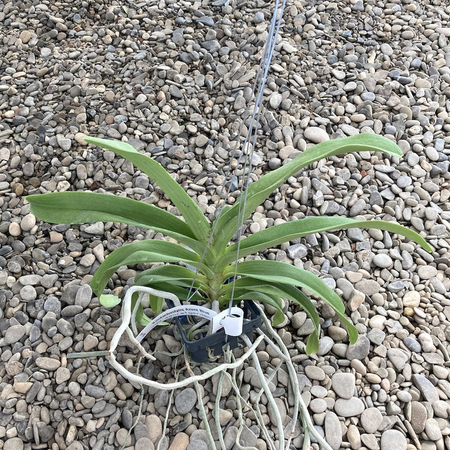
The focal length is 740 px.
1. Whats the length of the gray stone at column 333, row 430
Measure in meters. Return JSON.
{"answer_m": 0.045}
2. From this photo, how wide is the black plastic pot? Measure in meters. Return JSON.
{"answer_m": 0.091}
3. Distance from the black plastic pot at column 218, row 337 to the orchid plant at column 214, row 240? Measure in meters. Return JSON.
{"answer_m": 0.110}
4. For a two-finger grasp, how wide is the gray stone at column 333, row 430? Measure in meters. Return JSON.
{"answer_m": 0.019}
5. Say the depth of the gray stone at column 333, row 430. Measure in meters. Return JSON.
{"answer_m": 0.859}
